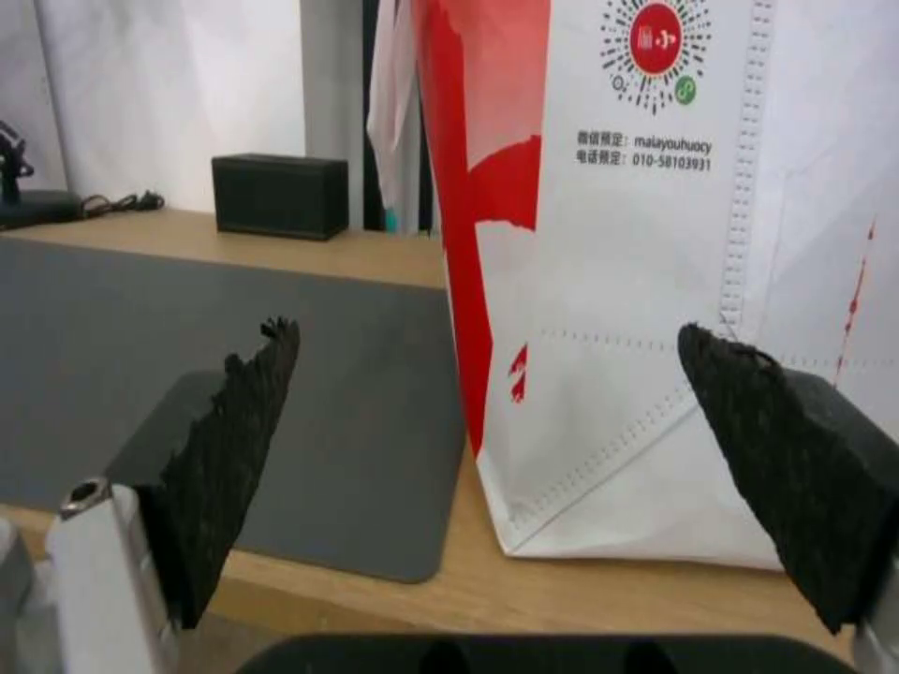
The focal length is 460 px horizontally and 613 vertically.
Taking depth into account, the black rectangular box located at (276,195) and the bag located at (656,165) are 70.2 cm apart.
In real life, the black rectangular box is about 22.5 cm long.
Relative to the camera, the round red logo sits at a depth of 19.0 cm.
